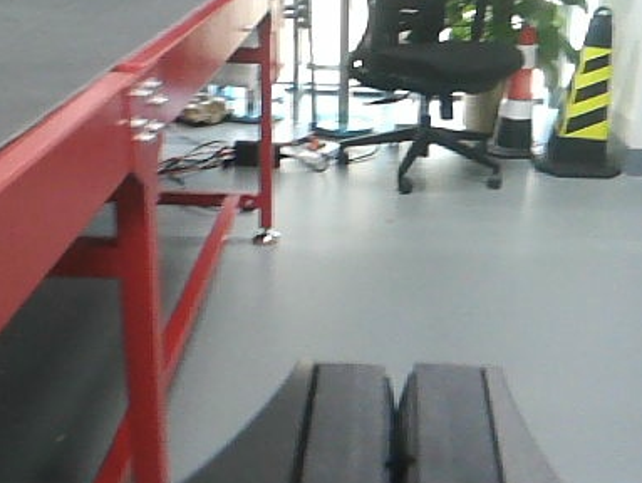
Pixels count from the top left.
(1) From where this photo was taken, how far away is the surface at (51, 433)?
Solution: About 1.63 meters
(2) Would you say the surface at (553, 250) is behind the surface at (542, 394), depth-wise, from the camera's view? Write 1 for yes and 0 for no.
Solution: 1
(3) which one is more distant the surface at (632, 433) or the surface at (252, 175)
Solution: The surface at (252, 175)
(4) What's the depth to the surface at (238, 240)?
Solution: About 2.51 meters
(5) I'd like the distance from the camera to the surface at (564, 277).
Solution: About 2.30 meters
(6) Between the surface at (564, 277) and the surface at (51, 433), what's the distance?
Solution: About 1.40 meters
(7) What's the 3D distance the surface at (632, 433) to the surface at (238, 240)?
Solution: About 1.30 meters
